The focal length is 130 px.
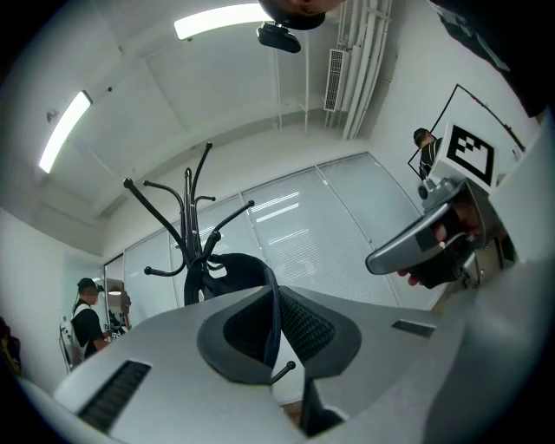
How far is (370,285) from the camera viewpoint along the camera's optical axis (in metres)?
1.082

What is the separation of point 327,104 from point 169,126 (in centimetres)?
222.0

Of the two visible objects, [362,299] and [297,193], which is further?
[297,193]

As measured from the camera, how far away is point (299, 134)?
1.922 m

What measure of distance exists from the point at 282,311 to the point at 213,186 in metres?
1.855

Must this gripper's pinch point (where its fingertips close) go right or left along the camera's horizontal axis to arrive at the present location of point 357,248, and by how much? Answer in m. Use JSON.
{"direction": "right", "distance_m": 0.838}

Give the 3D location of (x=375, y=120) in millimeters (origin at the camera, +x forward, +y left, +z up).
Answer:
(1435, -1515, 1569)

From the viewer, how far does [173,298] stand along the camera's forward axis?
1.102 m

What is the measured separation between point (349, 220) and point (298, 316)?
1497 mm

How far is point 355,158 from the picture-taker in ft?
5.491

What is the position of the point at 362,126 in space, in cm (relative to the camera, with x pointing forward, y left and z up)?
(172.9, -146.7, 164.7)

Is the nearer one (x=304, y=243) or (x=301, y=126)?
(x=304, y=243)

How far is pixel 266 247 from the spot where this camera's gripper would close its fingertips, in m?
1.219

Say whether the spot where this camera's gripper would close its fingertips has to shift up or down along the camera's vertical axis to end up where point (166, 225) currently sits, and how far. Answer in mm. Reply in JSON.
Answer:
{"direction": "up", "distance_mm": 43}

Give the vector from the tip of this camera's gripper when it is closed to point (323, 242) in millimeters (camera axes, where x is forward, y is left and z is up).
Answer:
(1174, -470, -162)

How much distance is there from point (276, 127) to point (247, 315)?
2.592 metres

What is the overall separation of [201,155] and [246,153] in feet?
2.750

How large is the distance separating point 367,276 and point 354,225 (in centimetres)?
56.1

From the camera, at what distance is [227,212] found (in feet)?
4.866

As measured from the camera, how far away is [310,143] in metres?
1.829

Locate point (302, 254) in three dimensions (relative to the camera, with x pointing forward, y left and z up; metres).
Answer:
(1.255, -0.248, -0.328)

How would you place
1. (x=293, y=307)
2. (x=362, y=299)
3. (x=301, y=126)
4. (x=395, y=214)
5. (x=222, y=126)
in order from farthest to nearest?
(x=301, y=126) > (x=222, y=126) > (x=395, y=214) > (x=362, y=299) > (x=293, y=307)

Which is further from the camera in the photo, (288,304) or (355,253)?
(355,253)

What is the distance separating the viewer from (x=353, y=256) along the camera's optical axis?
3.965ft

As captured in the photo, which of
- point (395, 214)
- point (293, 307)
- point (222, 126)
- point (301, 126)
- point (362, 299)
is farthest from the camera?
point (301, 126)

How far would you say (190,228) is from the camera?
28.0cm

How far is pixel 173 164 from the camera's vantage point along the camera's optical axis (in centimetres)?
179.6
